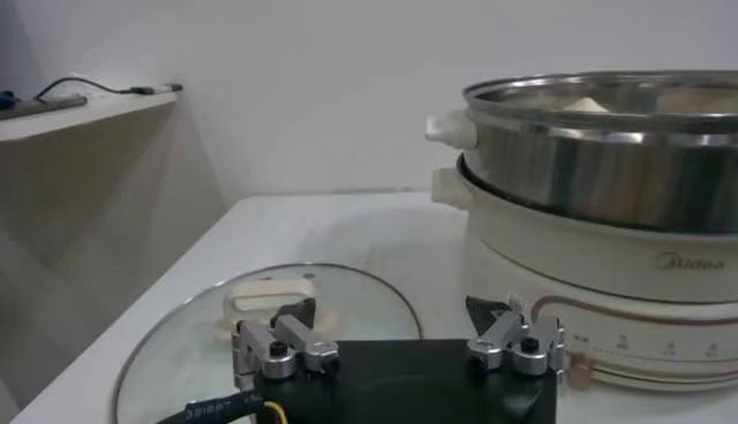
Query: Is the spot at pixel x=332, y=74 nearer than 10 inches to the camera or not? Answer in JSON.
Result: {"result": false}
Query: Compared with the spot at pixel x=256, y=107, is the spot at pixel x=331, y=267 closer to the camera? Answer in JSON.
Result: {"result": true}
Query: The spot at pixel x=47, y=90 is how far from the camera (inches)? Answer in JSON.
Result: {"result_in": 23.4}
